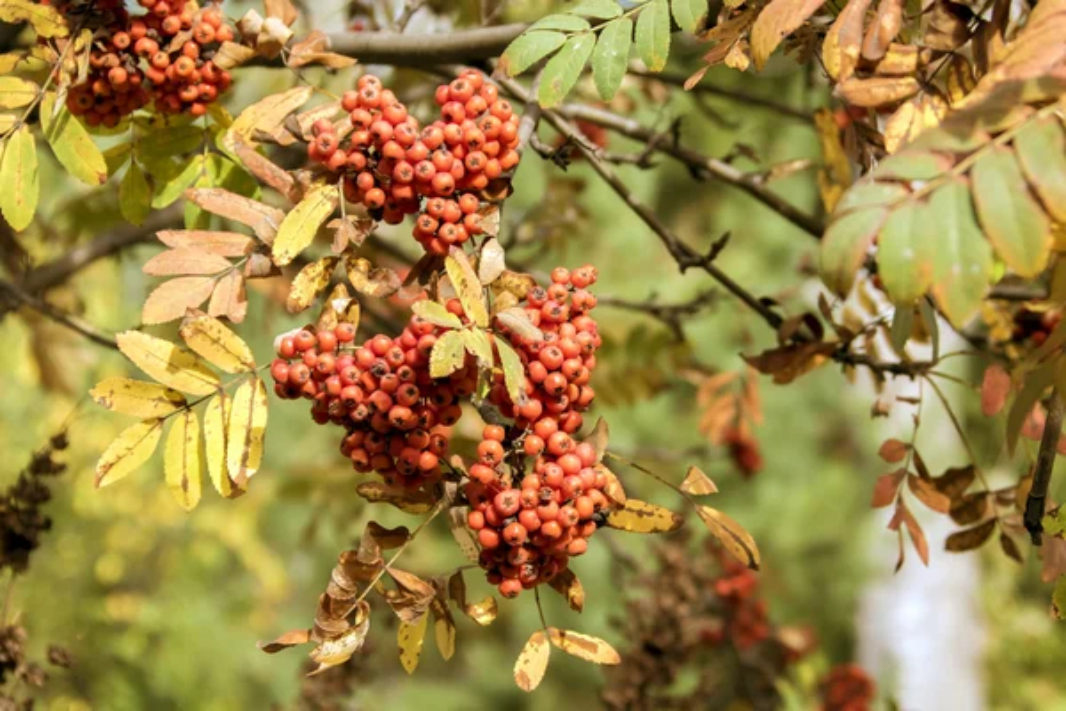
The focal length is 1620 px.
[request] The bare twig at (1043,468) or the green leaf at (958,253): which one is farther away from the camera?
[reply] the bare twig
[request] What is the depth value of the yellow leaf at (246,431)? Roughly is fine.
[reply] 0.62 m
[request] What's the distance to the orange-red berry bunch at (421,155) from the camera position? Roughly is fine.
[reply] 0.59 m
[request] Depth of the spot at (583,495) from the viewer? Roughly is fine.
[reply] 0.59 m
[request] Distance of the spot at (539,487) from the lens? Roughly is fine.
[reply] 0.58 m
